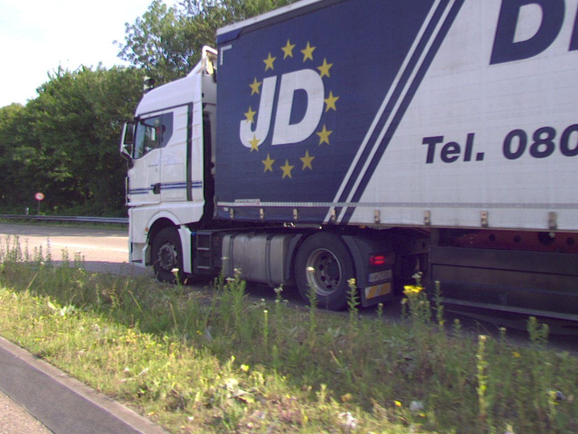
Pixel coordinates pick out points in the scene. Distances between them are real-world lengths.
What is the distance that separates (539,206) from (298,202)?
305 cm

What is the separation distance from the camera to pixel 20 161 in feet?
151

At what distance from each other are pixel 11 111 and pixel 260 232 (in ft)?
206

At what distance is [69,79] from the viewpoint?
40.1 meters

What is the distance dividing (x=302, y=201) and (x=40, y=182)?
157ft

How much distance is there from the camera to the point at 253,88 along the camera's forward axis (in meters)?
7.26

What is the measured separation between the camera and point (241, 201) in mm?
7430

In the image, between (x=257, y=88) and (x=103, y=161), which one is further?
(x=103, y=161)

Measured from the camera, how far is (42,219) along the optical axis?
1932 inches

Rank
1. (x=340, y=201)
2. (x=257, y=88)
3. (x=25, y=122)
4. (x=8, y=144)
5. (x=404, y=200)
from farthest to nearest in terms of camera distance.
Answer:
(x=8, y=144), (x=25, y=122), (x=257, y=88), (x=340, y=201), (x=404, y=200)

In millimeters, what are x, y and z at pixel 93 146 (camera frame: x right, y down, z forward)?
(-14763, -5277, 39898)

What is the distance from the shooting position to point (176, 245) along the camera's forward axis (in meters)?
8.76

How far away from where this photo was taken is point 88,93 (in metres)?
39.9

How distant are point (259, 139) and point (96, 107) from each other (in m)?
37.0

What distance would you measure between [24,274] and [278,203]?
16.1ft

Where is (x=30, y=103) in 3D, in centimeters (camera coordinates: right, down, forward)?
(-2561, -1108, 5273)

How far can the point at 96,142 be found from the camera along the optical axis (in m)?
40.4

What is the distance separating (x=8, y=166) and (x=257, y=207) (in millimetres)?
52149

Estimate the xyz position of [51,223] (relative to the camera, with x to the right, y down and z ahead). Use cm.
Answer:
(-1849, 41, 4196)

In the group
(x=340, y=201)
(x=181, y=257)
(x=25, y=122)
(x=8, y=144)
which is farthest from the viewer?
(x=8, y=144)

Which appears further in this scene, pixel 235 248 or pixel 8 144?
pixel 8 144

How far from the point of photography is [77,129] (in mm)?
39567

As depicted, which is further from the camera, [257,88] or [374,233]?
[374,233]
